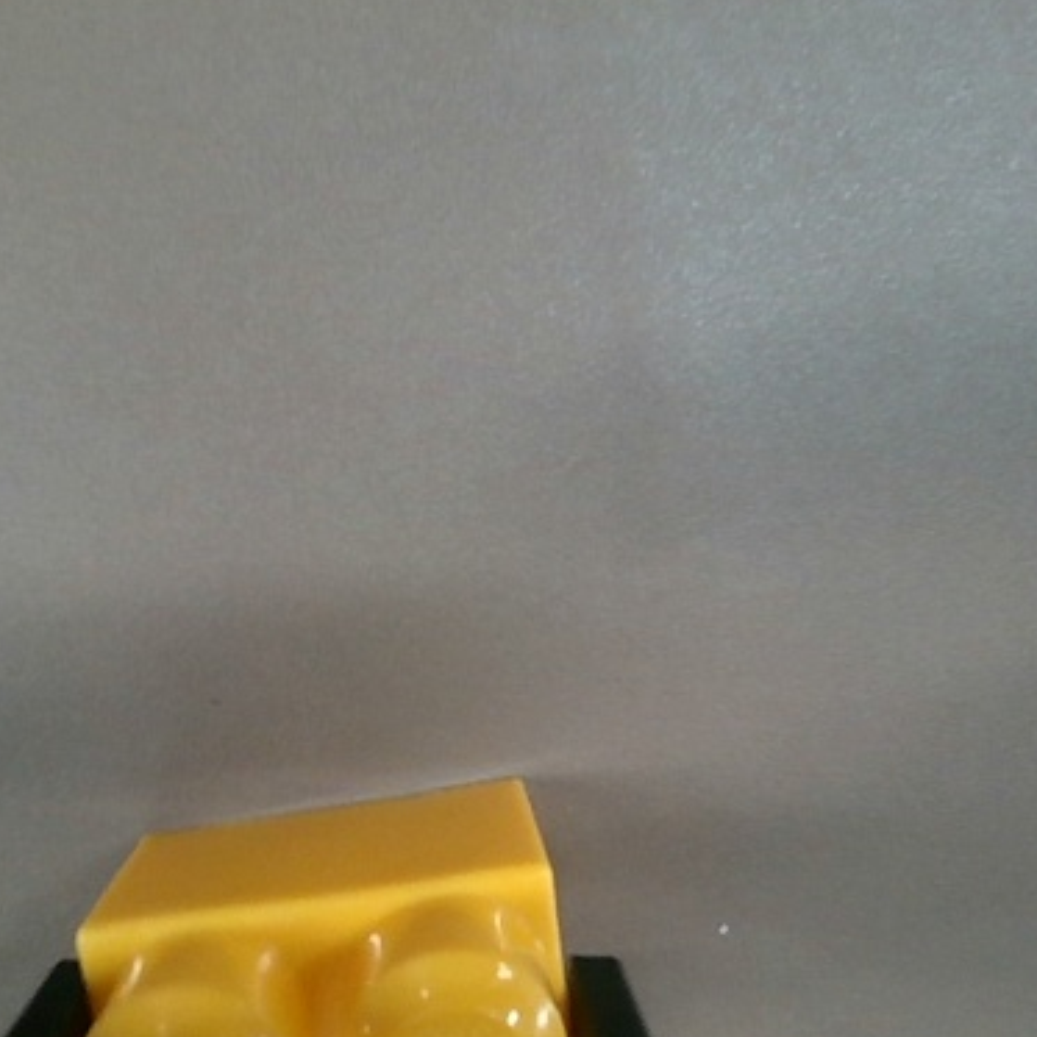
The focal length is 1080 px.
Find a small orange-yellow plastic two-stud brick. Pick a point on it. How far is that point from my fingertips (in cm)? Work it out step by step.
Where the fingertips would meet: pixel (341, 1003), depth ~ 16.4 cm
Small orange-yellow plastic two-stud brick: pixel (335, 960), depth ~ 13.7 cm
Ahead = object depth - fingertip depth = 13.7 - 16.4 = -2.7 cm
Right of the fingertips ~ 0.1 cm
Down from the fingertips ~ -1.6 cm
Straight-line distance = sqrt(ahead**2 + right**2 + down**2) = sqrt((-2.7)**2 + 0.1**2 + (-1.6)**2) = 3.1 cm
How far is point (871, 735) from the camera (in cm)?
17.2
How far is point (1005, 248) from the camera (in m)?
0.163
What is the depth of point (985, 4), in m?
0.158
